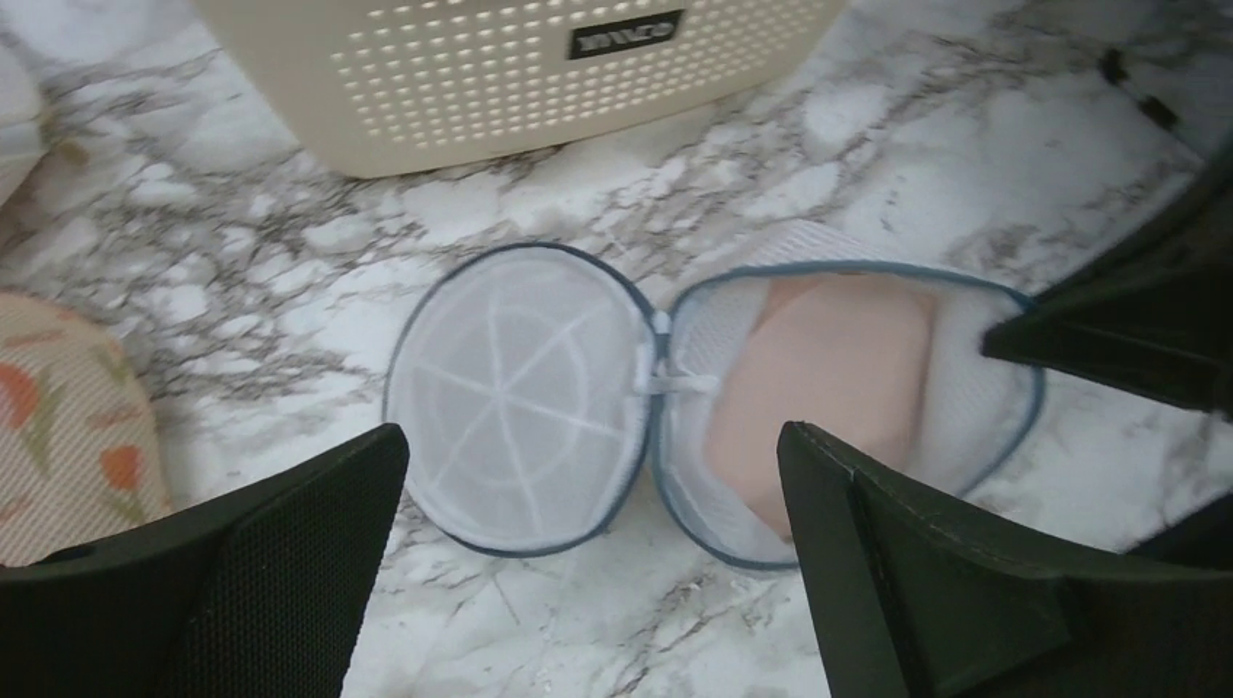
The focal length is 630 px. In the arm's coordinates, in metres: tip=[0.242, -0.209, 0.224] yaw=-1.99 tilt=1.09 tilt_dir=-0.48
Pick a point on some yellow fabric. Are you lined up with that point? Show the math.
Yellow fabric: at (83, 490)
Going straight down, the gripper lands at: (567, 466)
Error right in the picture ≈ -0.219 m
Error up in the picture ≈ -0.011 m
Picture right, in the arm's axes = (cos(yaw), sin(yaw)) = (cos(-1.99), sin(-1.99)) = (-0.407, -0.913)
Picture up, in the arm's axes = (-sin(yaw), cos(yaw)) = (0.913, -0.407)
Move = error right × picture right + error up × picture up = -0.219 × (-0.407, -0.913) + (-0.011) × (0.913, -0.407) = (0.079, 0.204) m
Goal = tip + move = (0.242, -0.209) + (0.079, 0.204) = (0.321, -0.005) m
Distance to move = √(0.079² + 0.204²) = 0.219 m
Lined up (within 0.02 m)? 0.219 ≥ 0.02, so no
